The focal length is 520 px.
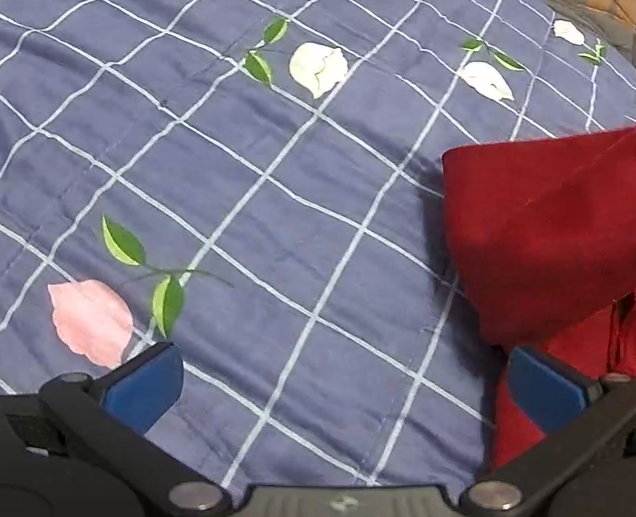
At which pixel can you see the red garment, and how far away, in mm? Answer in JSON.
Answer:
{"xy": [603, 222], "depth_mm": 234}

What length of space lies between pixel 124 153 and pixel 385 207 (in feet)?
0.55

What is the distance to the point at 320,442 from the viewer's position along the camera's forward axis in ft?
0.79

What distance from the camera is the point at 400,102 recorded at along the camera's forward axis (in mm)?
362

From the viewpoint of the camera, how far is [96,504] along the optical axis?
57 mm

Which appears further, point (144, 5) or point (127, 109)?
point (144, 5)

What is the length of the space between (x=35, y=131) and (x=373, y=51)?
257 mm

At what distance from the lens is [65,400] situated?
86 mm

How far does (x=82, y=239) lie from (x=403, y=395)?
0.19 m

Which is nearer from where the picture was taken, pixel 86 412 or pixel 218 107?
pixel 86 412

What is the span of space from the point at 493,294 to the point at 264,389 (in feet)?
0.45

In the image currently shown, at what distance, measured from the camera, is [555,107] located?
0.42 m

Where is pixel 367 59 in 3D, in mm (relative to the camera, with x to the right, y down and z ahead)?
(37, -153, 372)

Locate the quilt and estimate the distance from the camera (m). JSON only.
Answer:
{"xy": [204, 133], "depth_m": 0.311}

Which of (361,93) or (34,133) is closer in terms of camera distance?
(34,133)

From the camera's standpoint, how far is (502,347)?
0.29 m

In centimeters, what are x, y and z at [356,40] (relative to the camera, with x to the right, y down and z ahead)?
(2.9, -17.2, 38.0)

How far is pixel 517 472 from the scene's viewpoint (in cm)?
6.6

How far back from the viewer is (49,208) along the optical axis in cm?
25.5
